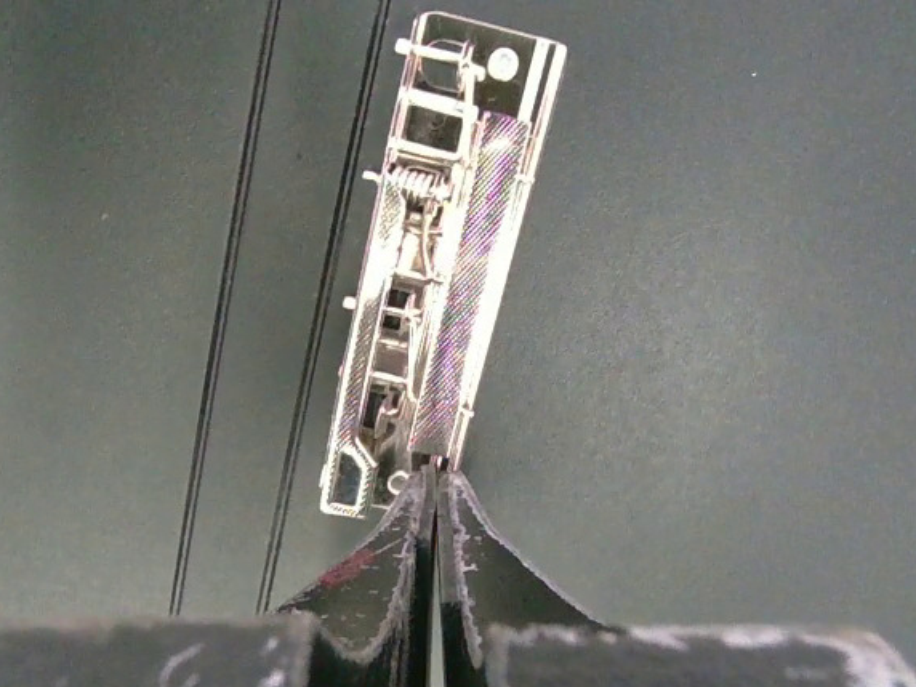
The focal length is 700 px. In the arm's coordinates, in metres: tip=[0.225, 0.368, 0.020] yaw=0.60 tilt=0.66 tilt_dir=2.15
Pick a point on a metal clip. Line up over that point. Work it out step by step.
Metal clip: pixel (482, 71)
Spot straight below the gripper: (438, 475)
Error right in the picture ≈ 0.008 m
Error up in the picture ≈ 0.083 m
Picture right, in the arm's axes = (cos(yaw), sin(yaw)) = (cos(0.60), sin(0.60)) = (0.825, 0.565)
Picture up, in the arm's axes = (-sin(yaw), cos(yaw)) = (-0.565, 0.825)
Move = error right × picture right + error up × picture up = 0.008 × (0.825, 0.565) + 0.083 × (-0.565, 0.825) = (-0.040, 0.073) m
New position = tip + move = (0.225, 0.368) + (-0.040, 0.073) = (0.185, 0.441) m
Length of the move = √((-0.040)² + 0.073²) = 0.083 m
Lined up already (within 0.02 m)? 0.083 ≥ 0.02, so no
